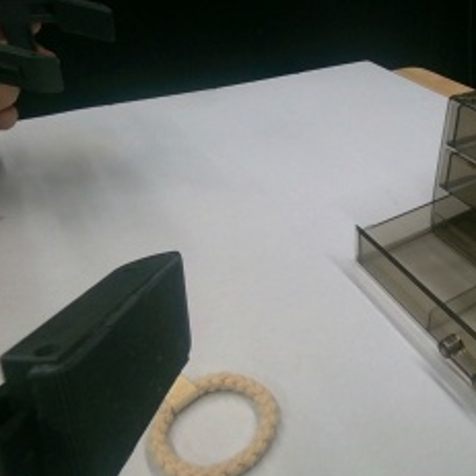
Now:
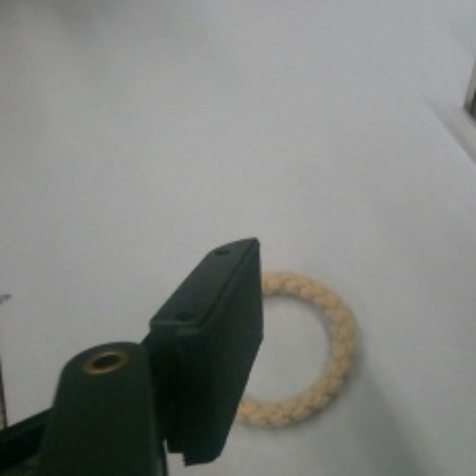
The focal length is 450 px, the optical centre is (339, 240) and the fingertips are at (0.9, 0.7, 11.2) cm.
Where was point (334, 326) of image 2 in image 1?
[260, 406]
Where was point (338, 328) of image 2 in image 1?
[263, 407]
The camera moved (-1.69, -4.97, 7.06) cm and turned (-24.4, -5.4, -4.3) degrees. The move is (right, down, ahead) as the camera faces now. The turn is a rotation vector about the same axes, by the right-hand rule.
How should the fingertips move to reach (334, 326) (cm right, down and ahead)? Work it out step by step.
Same point in image 1: (260, 406)
Lens distortion: small
Without the rotation = (260, 406) rotated by (24.4, 5.4, 4.3) degrees = (303, 202)
Shift in y = 202 − 326 = -124 px
Pixels from centre = 202 − 240 = -38 px
Depth = (focal length × move down − pixels from centre × move ahead) / shift = (450 × (-4.97) − (-38) × 7.06) / (-124) = (-2236.5 − (-268.28)) / (-124) = -1968.22 / (-124) = 15.9 cm
Right of the camera = (x − centre x) × depth / focal length = (334 − 339) × 15.9 / 450 = -0.2 cm
Down from the camera = (y − centre y) × depth / focal length = (326 − 240) × 15.9 / 450 = 3.0 cm
Offset = (right, down, depth) − fingertips = (-0.2, 3.0, 15.9) − (0.9, 0.7, 11.2) = (-1.1, 2.3, 4.7) cm
Would closing now pinch that exact spot? no
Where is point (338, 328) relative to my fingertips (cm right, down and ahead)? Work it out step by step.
Same point in image 1: (263, 407)
Lens distortion: small
Without the rotation = (263, 407) rotated by (24.4, 5.4, 4.3) degrees = (305, 203)
Shift in y = 203 − 328 = -125 px
Pixels from centre = 203 − 240 = -37 px
Depth = (focal length × move down − pixels from centre × move ahead) / shift = (450 × (-4.97) − (-37) × 7.06) / (-125) = (-2236.5 − (-261.22)) / (-125) = -1975.28 / (-125) = 15.8 cm
Right of the camera = (x − centre x) × depth / focal length = (338 − 339) × 15.8 / 450 = 0.0 cm
Down from the camera = (y − centre y) × depth / focal length = (328 − 240) × 15.8 / 450 = 3.1 cm
Offset = (right, down, depth) − fingertips = (0.0, 3.1, 15.8) − (0.9, 0.7, 11.2) = (-0.9, 2.4, 4.6) cm
Would closing now pinch that exact spot? no
